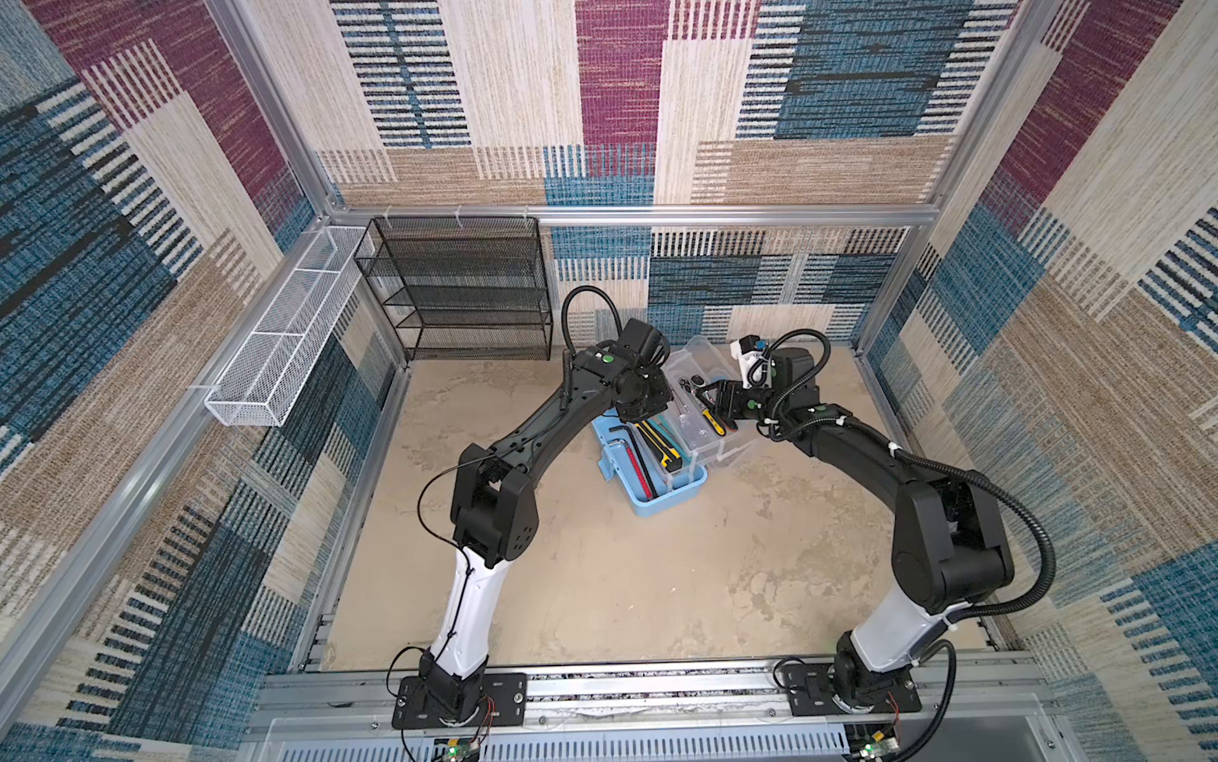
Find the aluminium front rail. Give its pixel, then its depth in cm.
(712, 696), 76.3 cm
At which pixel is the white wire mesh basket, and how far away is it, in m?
(325, 274), 0.894 m
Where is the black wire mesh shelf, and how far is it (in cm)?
(454, 288), 112.6 cm
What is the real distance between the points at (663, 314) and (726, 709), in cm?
83.0
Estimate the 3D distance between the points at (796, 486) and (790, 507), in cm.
5.3
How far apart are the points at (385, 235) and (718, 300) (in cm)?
74.9
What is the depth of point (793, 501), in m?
0.963
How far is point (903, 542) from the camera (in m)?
0.509
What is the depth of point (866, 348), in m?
1.257
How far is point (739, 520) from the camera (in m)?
0.934
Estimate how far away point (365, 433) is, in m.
1.097
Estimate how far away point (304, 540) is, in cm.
88.1
